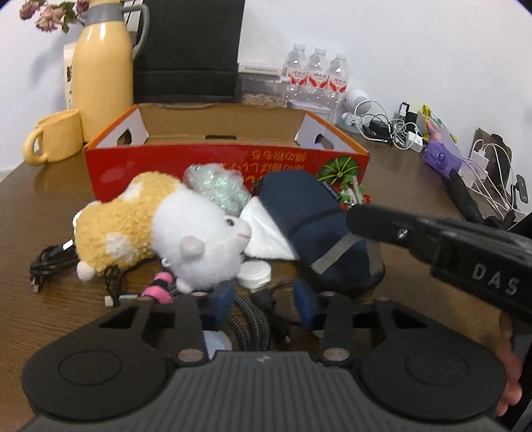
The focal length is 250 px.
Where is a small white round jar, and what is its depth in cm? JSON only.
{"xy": [254, 272], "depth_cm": 18.3}
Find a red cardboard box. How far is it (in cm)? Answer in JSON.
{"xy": [221, 154], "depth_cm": 23.8}
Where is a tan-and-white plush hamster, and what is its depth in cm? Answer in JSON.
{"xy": [160, 229], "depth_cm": 14.9}
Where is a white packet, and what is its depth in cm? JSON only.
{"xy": [266, 233], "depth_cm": 20.8}
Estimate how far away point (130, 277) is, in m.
0.176
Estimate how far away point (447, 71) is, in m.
0.603
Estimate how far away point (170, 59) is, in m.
0.457
